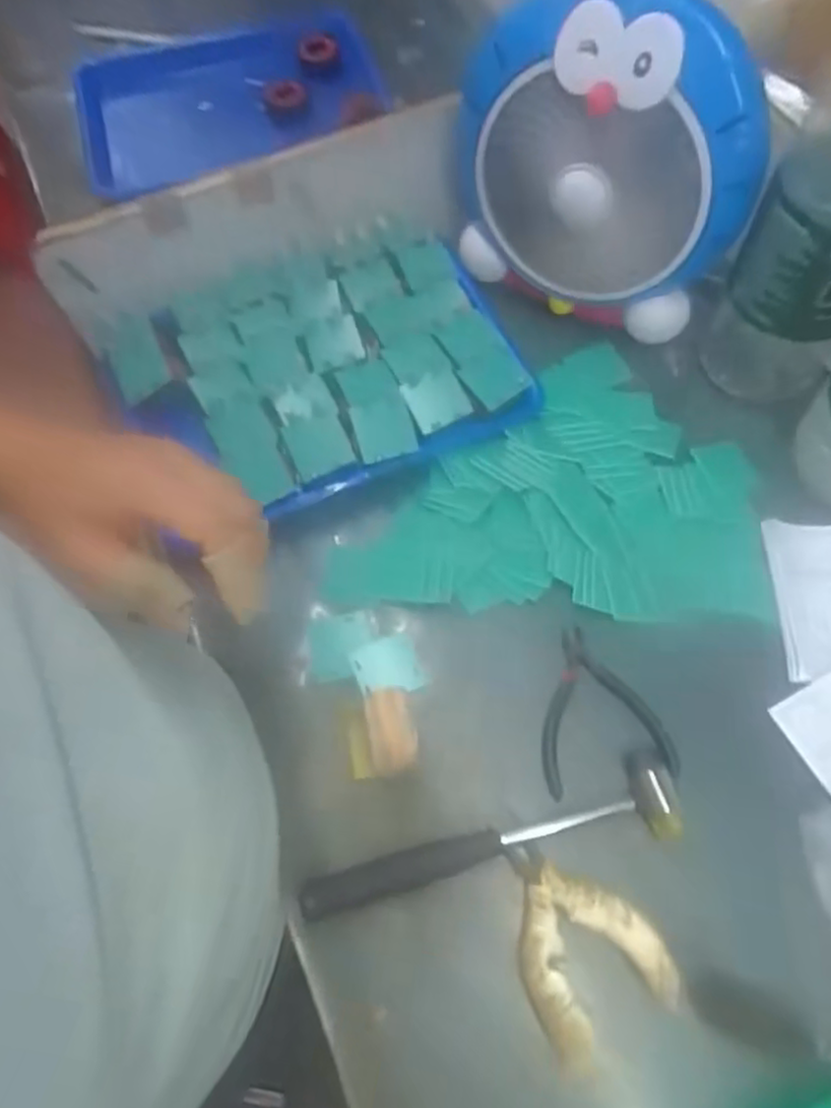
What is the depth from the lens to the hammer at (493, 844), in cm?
45.1
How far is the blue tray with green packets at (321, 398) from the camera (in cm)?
60.4
